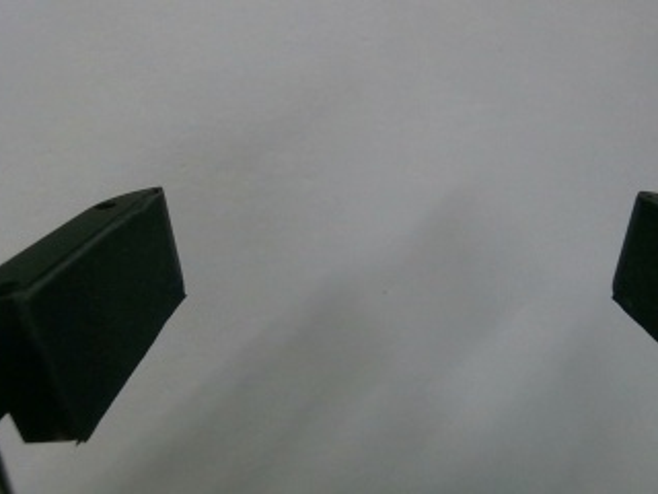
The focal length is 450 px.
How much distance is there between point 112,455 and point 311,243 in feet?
0.275

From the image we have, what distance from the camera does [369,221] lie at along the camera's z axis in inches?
6.17

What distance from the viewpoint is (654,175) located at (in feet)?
0.536

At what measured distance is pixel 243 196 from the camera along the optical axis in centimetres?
16.1

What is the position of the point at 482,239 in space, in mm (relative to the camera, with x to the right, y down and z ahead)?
(54, -3, 154)

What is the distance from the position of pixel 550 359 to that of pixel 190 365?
0.113 meters

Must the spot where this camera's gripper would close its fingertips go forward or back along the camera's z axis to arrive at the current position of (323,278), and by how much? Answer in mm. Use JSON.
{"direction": "forward", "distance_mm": 42}

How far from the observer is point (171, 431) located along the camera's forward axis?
0.431 ft

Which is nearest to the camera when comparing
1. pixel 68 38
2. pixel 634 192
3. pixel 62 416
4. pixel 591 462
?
pixel 62 416

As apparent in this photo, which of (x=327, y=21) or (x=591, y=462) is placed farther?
(x=327, y=21)

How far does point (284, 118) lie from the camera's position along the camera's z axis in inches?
6.84

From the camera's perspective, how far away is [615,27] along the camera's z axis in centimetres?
19.4

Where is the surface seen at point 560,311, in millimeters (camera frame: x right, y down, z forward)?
(78, 22, 143)

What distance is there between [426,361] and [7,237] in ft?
0.464

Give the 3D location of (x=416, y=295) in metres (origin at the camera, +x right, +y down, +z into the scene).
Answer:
(0.029, 0.016, 0.146)

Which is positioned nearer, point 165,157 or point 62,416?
point 62,416

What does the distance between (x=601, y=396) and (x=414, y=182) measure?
0.095 m

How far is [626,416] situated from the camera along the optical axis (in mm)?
130

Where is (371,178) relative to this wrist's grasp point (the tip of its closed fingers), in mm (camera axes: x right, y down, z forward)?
(0, -21, 57)

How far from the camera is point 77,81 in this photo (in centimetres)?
18.1

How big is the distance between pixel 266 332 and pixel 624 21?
21.2 centimetres

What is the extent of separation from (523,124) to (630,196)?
4.9 cm

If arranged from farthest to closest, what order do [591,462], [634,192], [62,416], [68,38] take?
1. [68,38]
2. [634,192]
3. [591,462]
4. [62,416]

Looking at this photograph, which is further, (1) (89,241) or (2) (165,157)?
(2) (165,157)

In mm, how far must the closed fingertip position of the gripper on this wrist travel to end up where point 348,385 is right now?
56

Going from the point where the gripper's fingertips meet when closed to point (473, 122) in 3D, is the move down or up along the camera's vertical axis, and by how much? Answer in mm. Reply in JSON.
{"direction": "up", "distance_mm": 45}

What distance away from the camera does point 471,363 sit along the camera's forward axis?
0.137 meters
